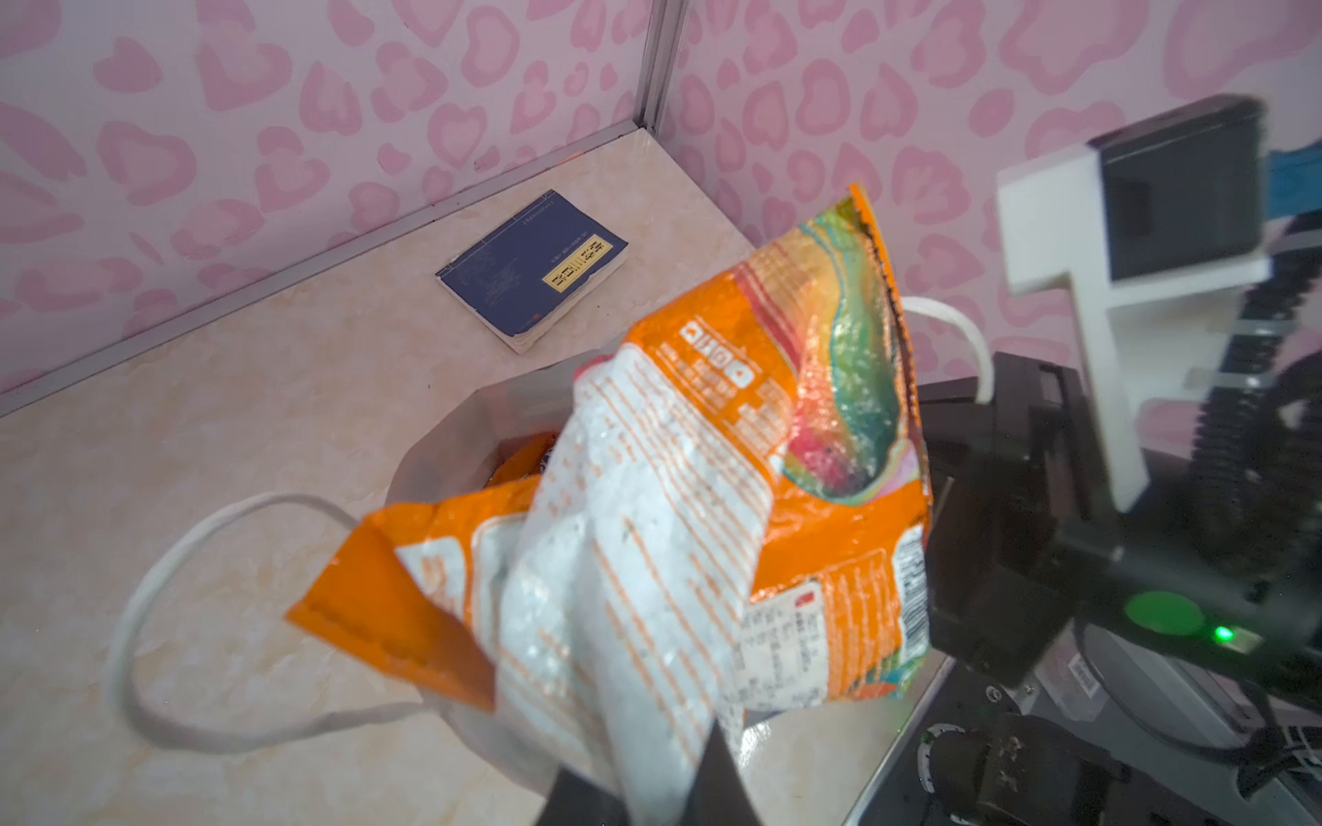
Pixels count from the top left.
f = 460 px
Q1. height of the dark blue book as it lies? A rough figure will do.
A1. 0.02 m

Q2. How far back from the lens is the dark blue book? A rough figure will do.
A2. 0.53 m

